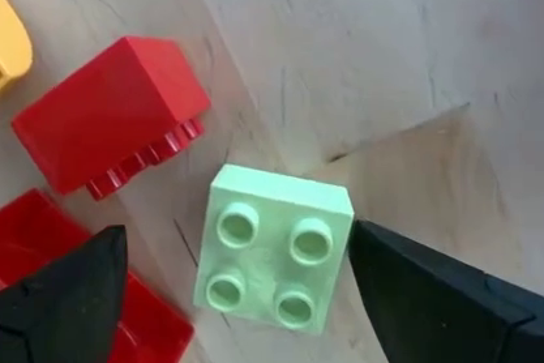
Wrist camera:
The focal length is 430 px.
> Counting items across the picture from one side, which side, left or right, should you count from for the red bricks at column 114, row 115 to be counted after the pale green brick at column 270, row 264?
right
> As the camera sees it, on which side, left or right, is the red bricks at column 114, row 115 free to be touched without a sideways swipe also catching the pale green brick at column 270, row 264?
left
